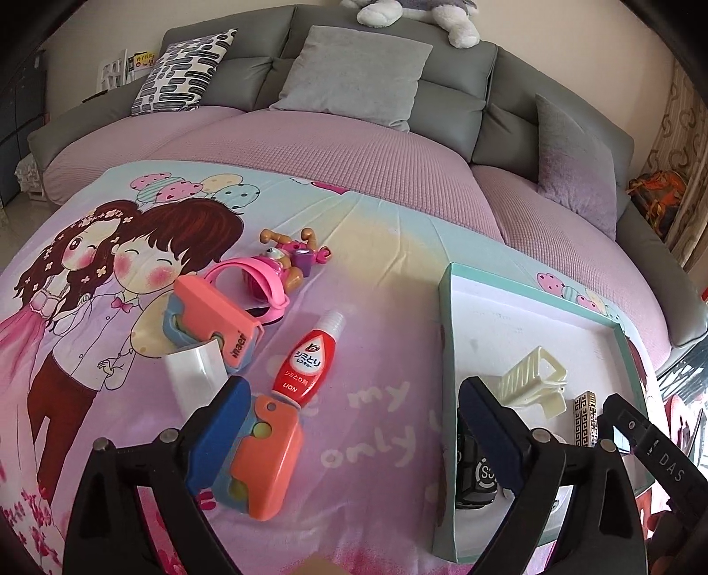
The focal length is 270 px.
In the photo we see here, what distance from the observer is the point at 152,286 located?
188mm

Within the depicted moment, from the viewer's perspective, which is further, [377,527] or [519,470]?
[377,527]

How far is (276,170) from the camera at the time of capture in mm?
367

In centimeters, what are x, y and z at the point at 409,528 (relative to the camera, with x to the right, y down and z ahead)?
(3.4, 13.3, 11.8)

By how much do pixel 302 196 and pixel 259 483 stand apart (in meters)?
0.29

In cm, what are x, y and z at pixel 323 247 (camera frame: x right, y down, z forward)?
(-2.7, -5.1, 24.0)

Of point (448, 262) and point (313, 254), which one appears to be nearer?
point (313, 254)

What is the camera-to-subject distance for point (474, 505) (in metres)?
0.12

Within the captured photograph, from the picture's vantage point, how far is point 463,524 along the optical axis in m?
0.12

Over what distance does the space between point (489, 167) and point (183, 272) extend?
0.89 m

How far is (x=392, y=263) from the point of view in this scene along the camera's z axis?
0.26 m

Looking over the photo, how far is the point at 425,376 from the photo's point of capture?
189 millimetres

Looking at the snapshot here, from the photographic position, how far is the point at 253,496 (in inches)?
4.09

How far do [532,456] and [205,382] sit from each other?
0.463 feet

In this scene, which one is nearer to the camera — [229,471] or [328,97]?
[229,471]

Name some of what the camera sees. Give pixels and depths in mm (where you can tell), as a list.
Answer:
- tray (447, 354): 184 mm
- cartoon-print cloth (376, 266): 250 mm
- pink round toy (252, 288)
- red LION bottle (310, 358): 164 mm
- grey sofa (453, 110): 669 mm
- orange tape dispenser (213, 323): 152 mm

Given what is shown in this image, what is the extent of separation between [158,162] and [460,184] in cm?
57.1

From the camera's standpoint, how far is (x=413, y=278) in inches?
9.81
